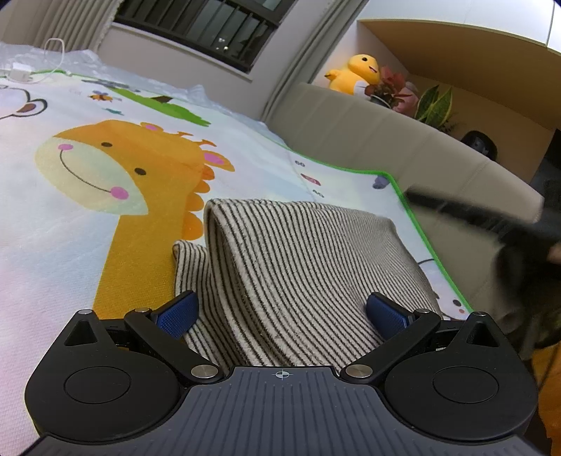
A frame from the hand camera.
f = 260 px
Tell me: pixel (96, 60) or pixel (126, 113), which is nearer the camera? Reply in plain English. Of the two, pixel (96, 60) and pixel (126, 113), the one nearest the camera is pixel (126, 113).
Pick the farther one: pixel (312, 20) or pixel (171, 144). Reply in plain English. For pixel (312, 20) versus pixel (171, 144), the deeper object is pixel (312, 20).
I'd like the distance from the camera to pixel (473, 173). Reply in plain English. The picture puts pixel (473, 173) at a depth of 18.3 in.
Please tell me the depth of pixel (393, 317) as seen from the camera. Reply in plain English. The depth of pixel (393, 317) is 4.2 in.
If I'm looking through this camera, how far away is pixel (290, 73)? Reply in plain English. Pixel (290, 73) appears at a camera distance of 70.3 in.
